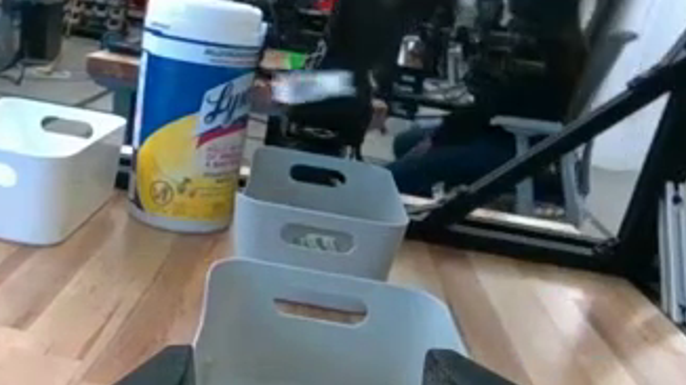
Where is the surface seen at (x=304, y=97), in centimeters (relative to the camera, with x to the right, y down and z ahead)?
(-4.1, -9.4, 69.9)

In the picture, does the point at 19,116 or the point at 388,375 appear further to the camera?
the point at 19,116

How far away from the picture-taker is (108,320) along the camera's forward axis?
0.46m

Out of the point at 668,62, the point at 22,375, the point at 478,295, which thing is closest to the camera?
the point at 22,375

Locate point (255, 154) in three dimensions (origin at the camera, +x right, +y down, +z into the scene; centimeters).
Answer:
(-9.1, -3.8, 70.2)

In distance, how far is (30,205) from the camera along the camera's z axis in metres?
0.54

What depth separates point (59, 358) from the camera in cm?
40.3

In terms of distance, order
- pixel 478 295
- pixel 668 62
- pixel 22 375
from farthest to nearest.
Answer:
1. pixel 668 62
2. pixel 478 295
3. pixel 22 375

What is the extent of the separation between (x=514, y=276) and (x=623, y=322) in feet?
0.36

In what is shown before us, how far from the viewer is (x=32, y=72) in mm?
4254

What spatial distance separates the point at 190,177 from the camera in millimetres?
648

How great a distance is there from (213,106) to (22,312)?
272 millimetres

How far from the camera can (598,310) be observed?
0.68 meters

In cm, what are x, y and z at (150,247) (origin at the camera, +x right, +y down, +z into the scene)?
(-17.4, 4.9, 59.8)

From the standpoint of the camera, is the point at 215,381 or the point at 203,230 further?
the point at 203,230

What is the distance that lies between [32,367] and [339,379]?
0.19 metres

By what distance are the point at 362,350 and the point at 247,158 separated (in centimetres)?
34.0

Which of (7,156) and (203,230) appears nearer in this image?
(7,156)

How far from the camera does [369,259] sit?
0.55 m

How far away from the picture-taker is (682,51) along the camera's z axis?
2.434 ft

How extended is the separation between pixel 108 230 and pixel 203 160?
11.1 cm

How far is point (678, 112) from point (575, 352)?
1.029ft

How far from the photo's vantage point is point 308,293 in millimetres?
416
